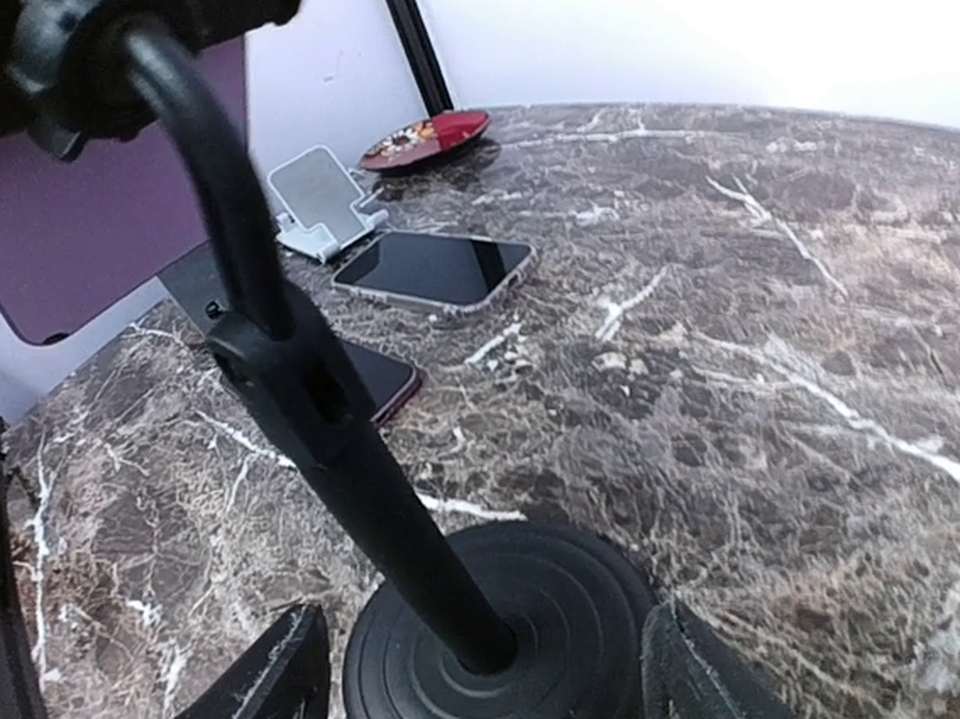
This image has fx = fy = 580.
From the hand's current position, the phone at [449, 274] is to the left.
The up/down offset of the stand at [496, 635] from the tool axis, in the gripper's own frame, is 0.06 m down.
In the gripper's forward direction, the gap from the tips to the stand at [496, 635] measures 0.04 m.
The forward offset of the phone at [449, 274] from the gripper's fingertips along the gripper's pointing direction is 0.30 m.
